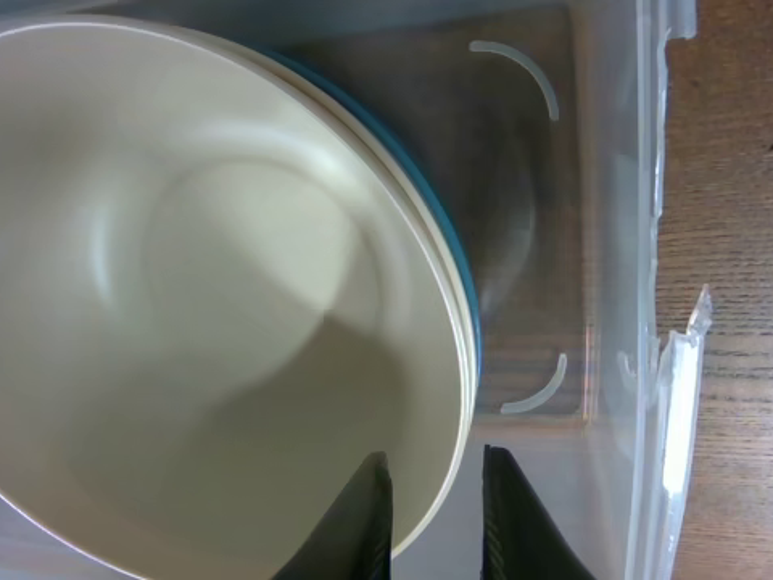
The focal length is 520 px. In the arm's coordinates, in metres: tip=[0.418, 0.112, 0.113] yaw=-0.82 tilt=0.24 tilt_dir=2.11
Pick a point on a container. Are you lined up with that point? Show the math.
Container: at (543, 171)
Going straight down, the gripper lands at: (498, 265)
Gap right in the picture ≈ 0.014 m
Gap up in the picture ≈ 0.037 m
Picture right, in the arm's axes = (cos(yaw), sin(yaw)) = (cos(-0.82), sin(-0.82)) = (0.682, -0.731)
Picture up, in the arm's axes = (-sin(yaw), cos(yaw)) = (0.731, 0.682)
Move = gap right × picture right + gap up × picture up = 0.014 × (0.682, -0.731) + 0.037 × (0.731, 0.682) = (0.037, 0.015) m
Goal = tip + move = (0.418, 0.112) + (0.037, 0.015) = (0.455, 0.127) m
Distance to move = √(0.037² + 0.015²) = 0.040 m
Lined up (within 0.02 m)? 0.040 ≥ 0.02, so no
